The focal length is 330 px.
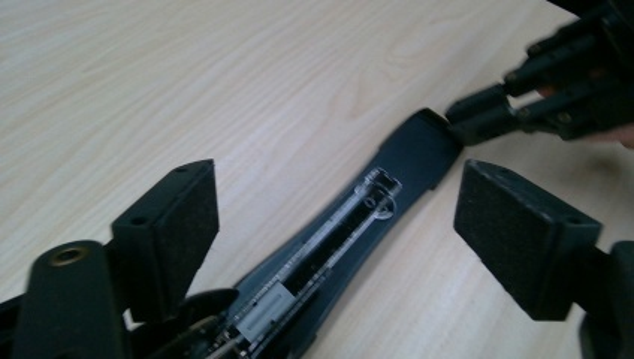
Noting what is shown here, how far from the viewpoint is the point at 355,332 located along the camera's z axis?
0.19 m

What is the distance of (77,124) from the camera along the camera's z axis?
0.783 feet

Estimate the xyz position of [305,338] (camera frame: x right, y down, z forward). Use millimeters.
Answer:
(-6, 85, 172)

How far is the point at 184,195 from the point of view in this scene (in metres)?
0.08

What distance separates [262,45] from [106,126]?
0.480 ft

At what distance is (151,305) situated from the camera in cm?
7.4

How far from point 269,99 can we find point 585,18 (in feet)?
0.72

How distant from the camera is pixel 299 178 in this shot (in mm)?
234

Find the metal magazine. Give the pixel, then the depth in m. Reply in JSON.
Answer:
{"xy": [337, 240], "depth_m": 0.182}

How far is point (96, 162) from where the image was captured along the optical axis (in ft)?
0.74

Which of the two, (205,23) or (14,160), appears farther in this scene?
(205,23)

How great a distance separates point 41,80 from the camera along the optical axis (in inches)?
10.04

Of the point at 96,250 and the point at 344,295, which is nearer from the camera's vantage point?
the point at 96,250

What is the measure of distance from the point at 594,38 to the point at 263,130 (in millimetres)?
223

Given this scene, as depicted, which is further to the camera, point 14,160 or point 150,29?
point 150,29

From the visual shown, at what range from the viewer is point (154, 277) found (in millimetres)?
72

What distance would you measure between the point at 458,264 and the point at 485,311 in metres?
0.03

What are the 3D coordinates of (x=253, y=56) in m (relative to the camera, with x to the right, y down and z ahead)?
(-0.057, -0.110, 0.288)
